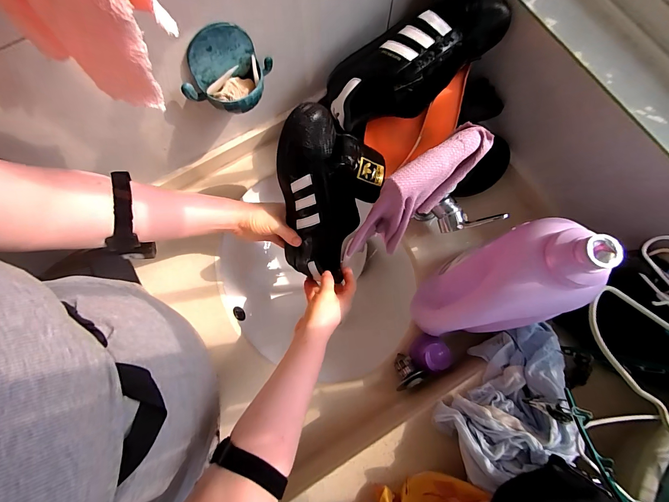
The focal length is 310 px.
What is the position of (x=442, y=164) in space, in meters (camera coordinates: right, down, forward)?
(0.111, -0.089, 0.320)

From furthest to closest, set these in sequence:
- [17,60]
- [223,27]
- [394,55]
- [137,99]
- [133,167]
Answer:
[133,167]
[394,55]
[223,27]
[17,60]
[137,99]

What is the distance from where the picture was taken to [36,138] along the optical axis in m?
0.388

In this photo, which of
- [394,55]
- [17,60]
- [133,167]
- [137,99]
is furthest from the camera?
[133,167]

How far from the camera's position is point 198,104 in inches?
18.50

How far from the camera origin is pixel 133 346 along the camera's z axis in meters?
0.345

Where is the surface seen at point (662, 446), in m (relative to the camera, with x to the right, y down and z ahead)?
(0.327, 0.195, 0.309)

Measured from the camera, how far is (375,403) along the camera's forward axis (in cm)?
50.9

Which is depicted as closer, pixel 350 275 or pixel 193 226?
pixel 193 226

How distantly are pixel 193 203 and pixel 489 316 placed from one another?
0.408 m

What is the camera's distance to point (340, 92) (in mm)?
474

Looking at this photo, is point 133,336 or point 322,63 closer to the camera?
point 133,336

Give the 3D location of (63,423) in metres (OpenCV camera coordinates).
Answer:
(-0.174, 0.111, 0.199)

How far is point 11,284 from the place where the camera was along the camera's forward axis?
21.5 centimetres

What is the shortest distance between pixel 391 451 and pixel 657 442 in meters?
0.275

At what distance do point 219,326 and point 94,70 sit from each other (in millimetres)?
411

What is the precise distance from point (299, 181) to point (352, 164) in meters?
0.080

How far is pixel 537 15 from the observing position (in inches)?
16.10

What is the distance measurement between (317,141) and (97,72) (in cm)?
23.2

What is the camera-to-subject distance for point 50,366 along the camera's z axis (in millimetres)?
208

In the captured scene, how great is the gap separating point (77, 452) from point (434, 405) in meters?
0.376

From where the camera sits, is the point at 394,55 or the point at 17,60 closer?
the point at 17,60

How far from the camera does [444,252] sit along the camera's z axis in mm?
567
